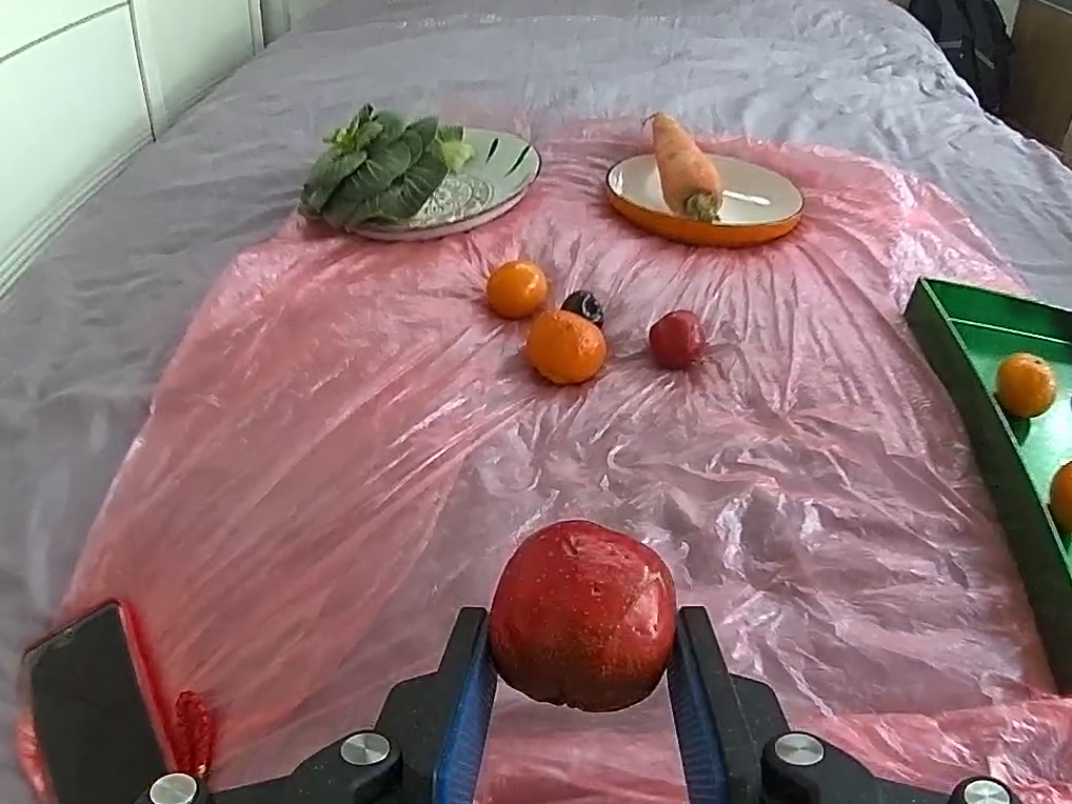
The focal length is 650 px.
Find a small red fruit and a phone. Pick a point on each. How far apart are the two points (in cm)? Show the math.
Small red fruit: at (581, 606), depth ~ 10.0 cm
Phone: at (96, 702), depth ~ 21.8 cm
Offset in the image plane ~ 23.4 cm
Depth offset = 21.8 - 10.0 = 11.8 cm
Distance = sqrt(offset in the image plane**2 + depth offset**2) = sqrt(23.4**2 + 11.8**2) = 26.2 cm
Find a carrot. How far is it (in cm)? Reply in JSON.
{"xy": [692, 188], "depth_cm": 46.7}
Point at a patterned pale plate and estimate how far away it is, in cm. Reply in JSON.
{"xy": [505, 155], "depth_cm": 55.3}
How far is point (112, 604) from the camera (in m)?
0.251
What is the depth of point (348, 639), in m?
0.248
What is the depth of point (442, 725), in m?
0.081
